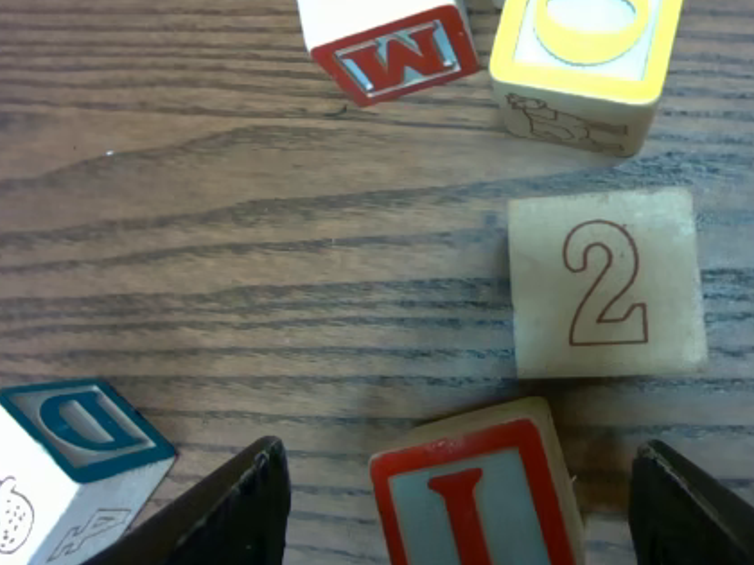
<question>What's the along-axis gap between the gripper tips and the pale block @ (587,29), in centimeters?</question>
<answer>3.6</answer>
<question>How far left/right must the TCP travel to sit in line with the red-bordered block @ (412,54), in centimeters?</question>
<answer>left 0.9</answer>
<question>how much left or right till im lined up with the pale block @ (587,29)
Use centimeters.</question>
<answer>right 2.3</answer>
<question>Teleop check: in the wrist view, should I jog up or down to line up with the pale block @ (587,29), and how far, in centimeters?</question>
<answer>up 6.5</answer>
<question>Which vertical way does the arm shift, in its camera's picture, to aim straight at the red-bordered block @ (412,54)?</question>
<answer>up</answer>
